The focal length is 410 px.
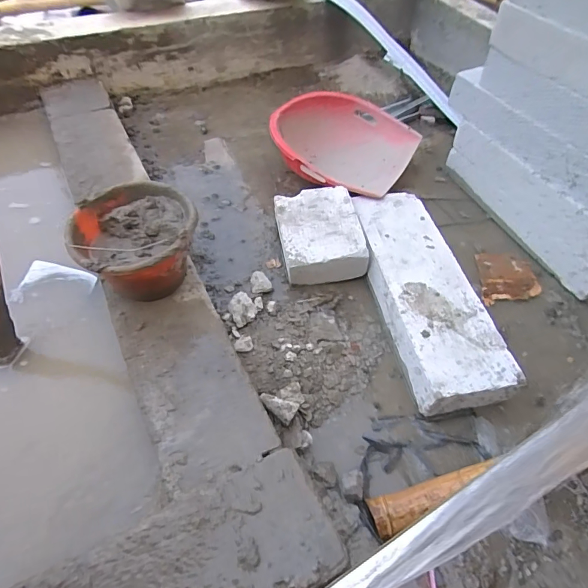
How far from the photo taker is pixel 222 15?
1.642 meters

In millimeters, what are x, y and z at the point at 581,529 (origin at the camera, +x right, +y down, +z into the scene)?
(529, 434, 750)

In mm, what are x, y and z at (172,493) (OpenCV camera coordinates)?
(-193, 318, 653)

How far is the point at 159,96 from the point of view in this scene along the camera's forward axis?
5.374 ft

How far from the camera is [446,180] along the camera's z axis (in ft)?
4.572

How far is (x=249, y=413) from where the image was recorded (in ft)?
2.421

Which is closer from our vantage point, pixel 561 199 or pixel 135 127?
pixel 561 199

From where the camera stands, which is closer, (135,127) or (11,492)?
(11,492)

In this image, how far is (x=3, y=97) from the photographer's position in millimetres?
1440

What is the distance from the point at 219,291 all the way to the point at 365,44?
1585 millimetres

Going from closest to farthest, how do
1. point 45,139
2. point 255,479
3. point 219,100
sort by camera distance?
point 255,479
point 45,139
point 219,100

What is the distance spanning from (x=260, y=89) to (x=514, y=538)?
176.2 centimetres

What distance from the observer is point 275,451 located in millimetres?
703

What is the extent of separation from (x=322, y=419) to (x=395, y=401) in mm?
167

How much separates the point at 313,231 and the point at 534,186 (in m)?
0.635

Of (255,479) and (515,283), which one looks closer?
(255,479)

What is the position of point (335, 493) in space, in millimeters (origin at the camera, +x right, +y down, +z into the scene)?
(75, 363, 742)

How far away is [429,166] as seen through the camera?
55.79 inches

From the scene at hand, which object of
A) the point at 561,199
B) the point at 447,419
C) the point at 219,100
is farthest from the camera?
the point at 219,100

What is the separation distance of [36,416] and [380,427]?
685mm

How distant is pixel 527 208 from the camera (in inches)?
45.81

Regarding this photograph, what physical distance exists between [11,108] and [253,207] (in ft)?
3.220

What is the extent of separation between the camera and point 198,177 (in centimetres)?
131.3
